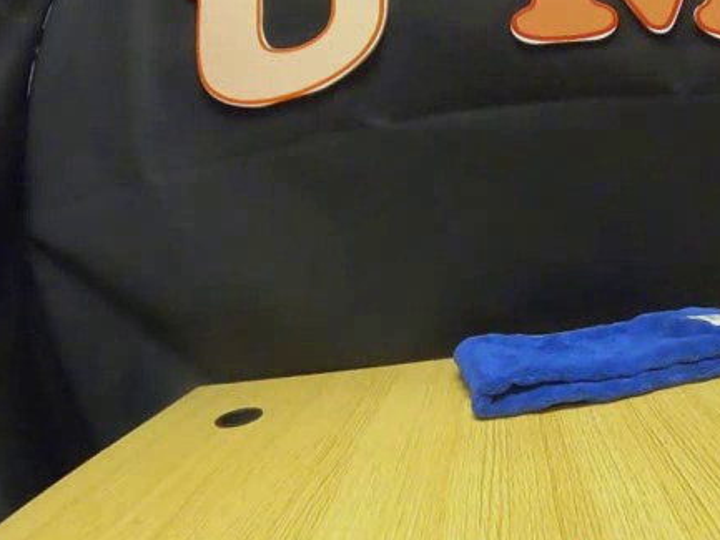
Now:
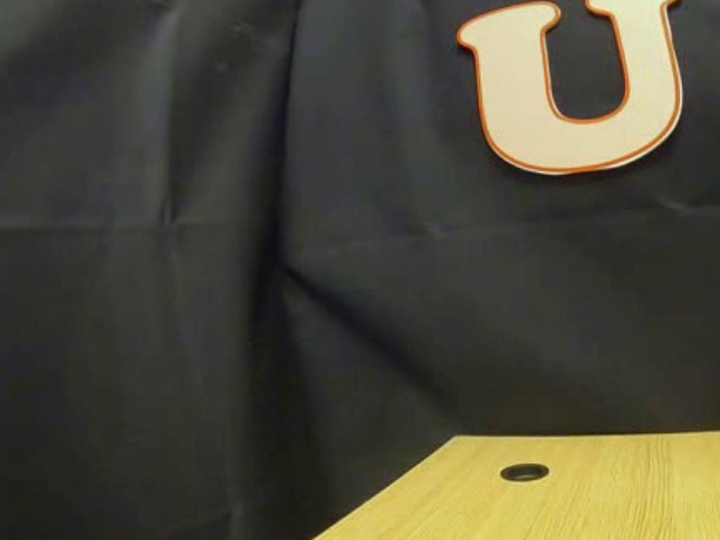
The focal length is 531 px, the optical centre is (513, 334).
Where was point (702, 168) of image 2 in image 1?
[410, 82]
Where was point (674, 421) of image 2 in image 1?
[408, 350]
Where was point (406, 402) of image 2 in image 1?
[150, 358]
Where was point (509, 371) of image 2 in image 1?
[230, 315]
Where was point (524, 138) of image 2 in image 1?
[232, 74]
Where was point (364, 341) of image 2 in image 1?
[104, 300]
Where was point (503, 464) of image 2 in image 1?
[222, 411]
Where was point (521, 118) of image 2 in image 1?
[231, 55]
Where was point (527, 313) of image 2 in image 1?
[238, 253]
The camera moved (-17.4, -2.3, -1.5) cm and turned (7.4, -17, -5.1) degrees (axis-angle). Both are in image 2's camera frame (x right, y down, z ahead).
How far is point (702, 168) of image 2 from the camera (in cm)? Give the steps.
In image 1: (410, 82)
Lens distortion: too large to triangulate
Depth ≈ 62.1 cm
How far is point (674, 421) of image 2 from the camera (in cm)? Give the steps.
In image 1: (408, 350)
Lens distortion: too large to triangulate
Depth ≈ 70.1 cm
